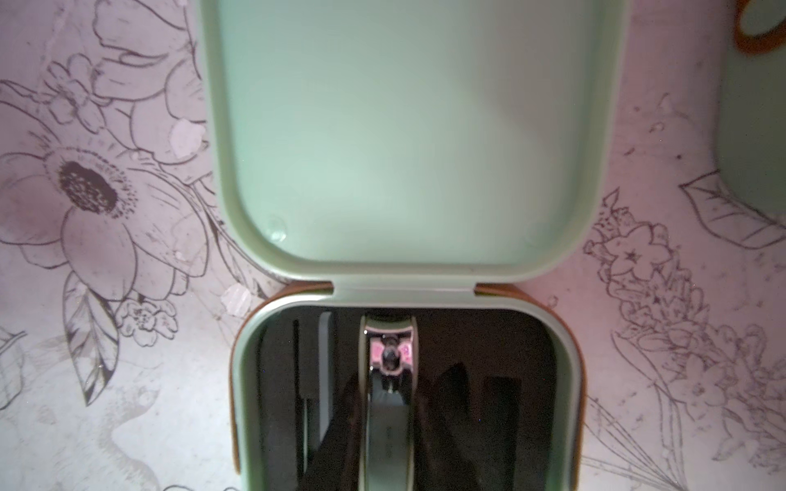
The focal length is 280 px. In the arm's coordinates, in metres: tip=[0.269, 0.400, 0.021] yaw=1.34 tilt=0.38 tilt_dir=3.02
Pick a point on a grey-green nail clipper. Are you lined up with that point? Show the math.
Grey-green nail clipper: at (388, 443)
Going straight down, the gripper lands at: (390, 378)
Error right in the image ≈ 0.002 m
Error up in the image ≈ 0.006 m (measured parallel to the ground, though from here the point appears below the landing spot)
Image right, in the arm's axes = (cos(yaw), sin(yaw)) = (cos(1.34), sin(1.34)) = (0.229, 0.973)
Image up, in the arm's axes = (-sin(yaw), cos(yaw)) = (-0.973, 0.229)
Move = error right × image right + error up × image up = 0.002 × (0.229, 0.973) + 0.006 × (-0.973, 0.229) = (-0.005, 0.003) m
Target = tip + move = (0.269, 0.400) + (-0.005, 0.003) = (0.264, 0.403) m
Length of the move = √((-0.005)² + 0.003²) = 0.006 m
Lined up (within 0.02 m)? 0.006 < 0.02, so yes
